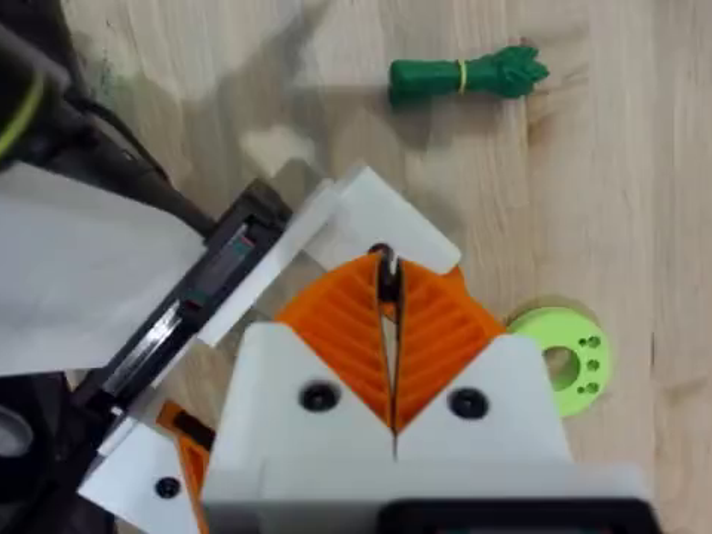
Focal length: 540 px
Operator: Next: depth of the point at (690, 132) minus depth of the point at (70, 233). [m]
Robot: 0.236 m
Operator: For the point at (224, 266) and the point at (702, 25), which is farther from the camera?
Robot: The point at (702, 25)
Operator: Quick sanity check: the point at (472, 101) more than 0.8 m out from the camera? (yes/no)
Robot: No
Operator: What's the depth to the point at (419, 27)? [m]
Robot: 0.350 m
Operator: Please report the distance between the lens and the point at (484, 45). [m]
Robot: 0.354 m
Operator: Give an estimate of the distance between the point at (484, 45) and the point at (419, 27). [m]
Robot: 0.045 m
